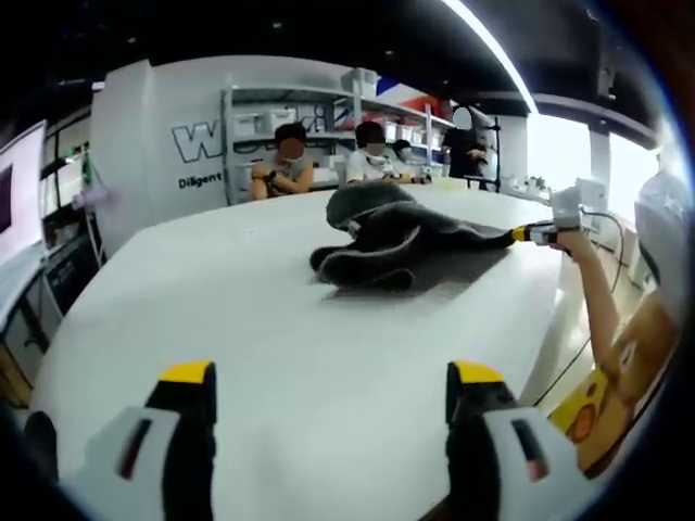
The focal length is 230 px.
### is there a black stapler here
No.

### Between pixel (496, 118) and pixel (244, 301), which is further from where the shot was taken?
Pixel (496, 118).

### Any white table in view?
Yes.

